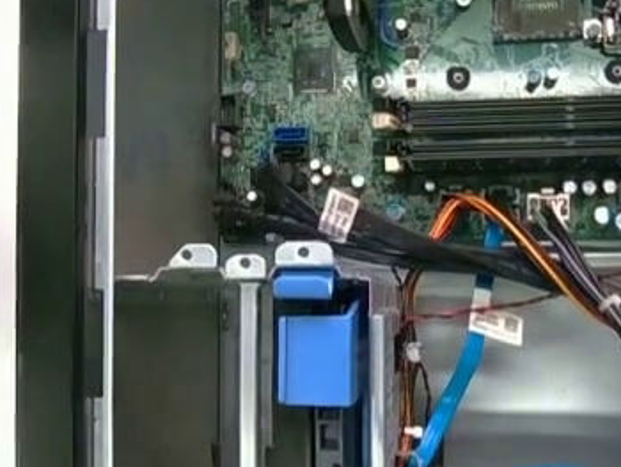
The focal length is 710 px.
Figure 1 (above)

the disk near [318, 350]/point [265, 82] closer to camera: The disk near [318, 350]
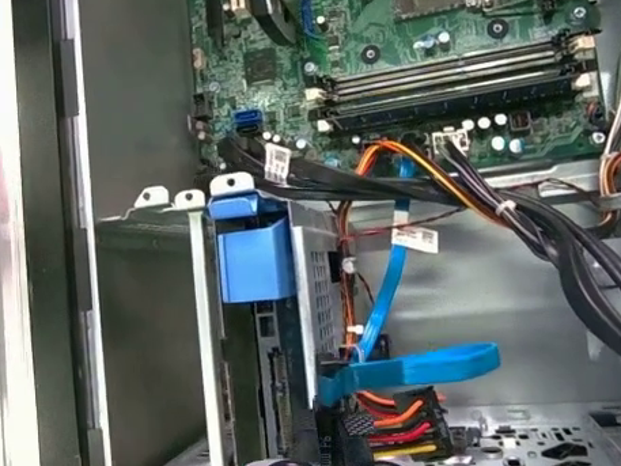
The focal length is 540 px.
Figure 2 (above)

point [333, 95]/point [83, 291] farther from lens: Point [333, 95]
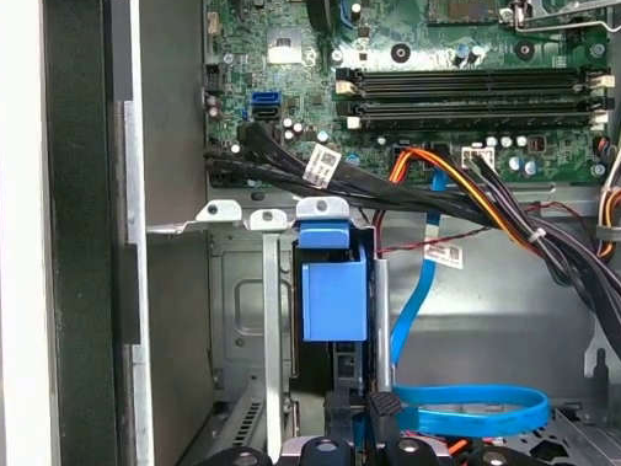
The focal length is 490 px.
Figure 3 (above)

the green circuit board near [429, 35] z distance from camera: 0.293 metres
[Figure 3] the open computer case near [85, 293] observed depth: 0.151 metres
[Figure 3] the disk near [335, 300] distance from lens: 0.163 metres
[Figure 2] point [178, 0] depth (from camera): 0.357 metres
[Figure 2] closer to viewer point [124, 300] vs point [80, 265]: Point [80, 265]
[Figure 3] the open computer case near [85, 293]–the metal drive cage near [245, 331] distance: 0.178 metres
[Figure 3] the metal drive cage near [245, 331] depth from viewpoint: 0.320 metres
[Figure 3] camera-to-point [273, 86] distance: 0.300 metres
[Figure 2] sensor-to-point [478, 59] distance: 0.313 metres
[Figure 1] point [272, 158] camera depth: 0.362 metres
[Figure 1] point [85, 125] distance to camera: 0.216 metres
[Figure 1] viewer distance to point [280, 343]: 0.207 metres
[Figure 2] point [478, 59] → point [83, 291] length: 0.247 metres
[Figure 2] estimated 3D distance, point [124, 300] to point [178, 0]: 0.215 metres
